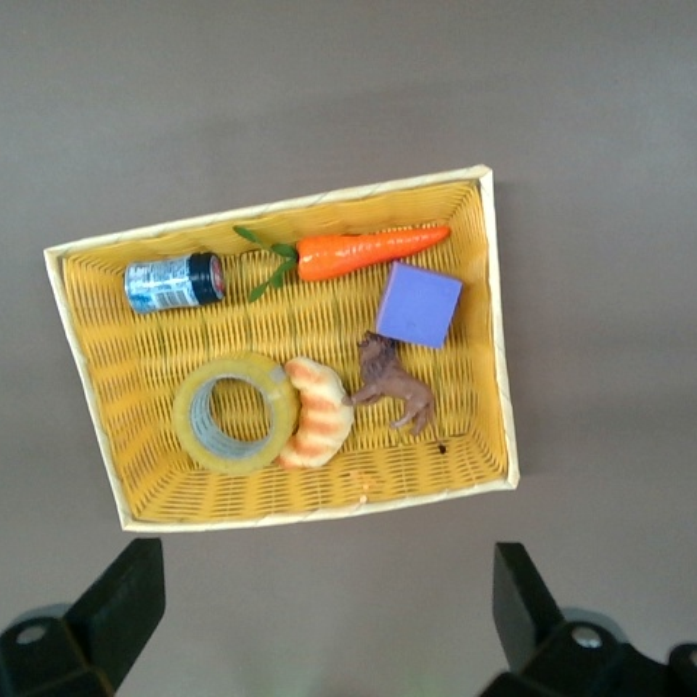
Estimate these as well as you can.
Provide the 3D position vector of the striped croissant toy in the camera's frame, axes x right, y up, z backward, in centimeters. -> (-4.2, -6.7, -54.0)
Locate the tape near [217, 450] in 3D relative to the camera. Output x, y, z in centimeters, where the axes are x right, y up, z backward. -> (-14.8, -9.6, -54.0)
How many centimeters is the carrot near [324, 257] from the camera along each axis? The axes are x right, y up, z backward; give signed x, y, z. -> (-4.2, 8.4, -50.5)
